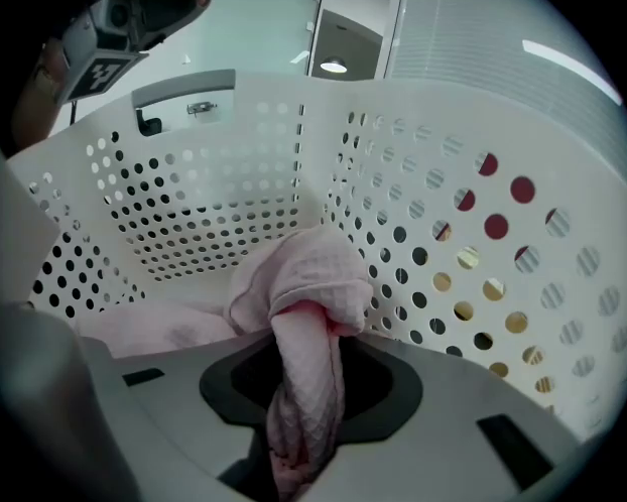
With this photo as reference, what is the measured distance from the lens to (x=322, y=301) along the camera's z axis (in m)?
0.081

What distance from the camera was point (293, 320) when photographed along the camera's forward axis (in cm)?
8.0

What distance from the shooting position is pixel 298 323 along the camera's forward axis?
3.13 inches

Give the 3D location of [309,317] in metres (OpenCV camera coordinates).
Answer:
(-0.002, 0.037, 0.081)

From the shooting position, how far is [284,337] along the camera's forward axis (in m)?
0.077

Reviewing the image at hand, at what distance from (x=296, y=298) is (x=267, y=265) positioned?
3.5 centimetres

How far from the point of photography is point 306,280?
0.087 meters

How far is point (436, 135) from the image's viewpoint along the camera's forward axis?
0.050m

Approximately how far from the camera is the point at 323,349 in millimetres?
77

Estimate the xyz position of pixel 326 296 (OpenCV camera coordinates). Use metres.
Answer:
(0.007, 0.025, 0.081)

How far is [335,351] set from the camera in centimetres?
8.1

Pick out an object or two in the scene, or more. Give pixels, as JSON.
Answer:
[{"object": "white perforated basket", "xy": [190, 195]}]
